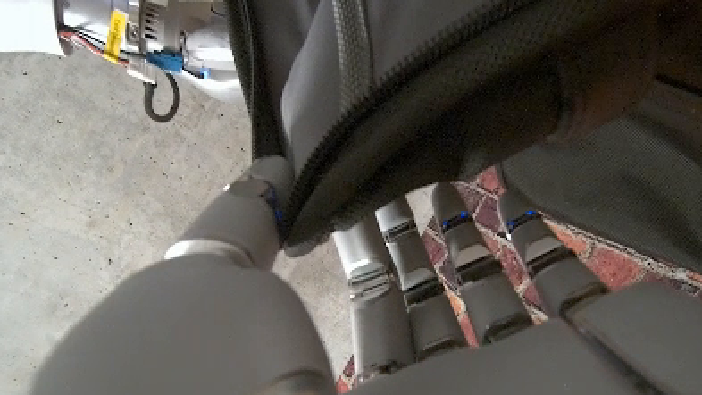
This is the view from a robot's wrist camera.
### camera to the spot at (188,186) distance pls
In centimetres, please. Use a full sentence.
The camera is separated from the spot at (188,186) by 91.8 centimetres.

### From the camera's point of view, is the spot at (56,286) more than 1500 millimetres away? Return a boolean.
False

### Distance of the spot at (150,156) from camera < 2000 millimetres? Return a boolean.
True

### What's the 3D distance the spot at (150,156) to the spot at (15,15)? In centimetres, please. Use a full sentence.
The direct distance between the spot at (150,156) and the spot at (15,15) works out to 57.1 centimetres.

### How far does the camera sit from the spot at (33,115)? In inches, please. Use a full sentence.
The estimated depth of the spot at (33,115) from the camera is 32.1 inches.

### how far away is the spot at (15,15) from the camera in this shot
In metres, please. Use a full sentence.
The z-distance from the camera to the spot at (15,15) is 0.337 metres.

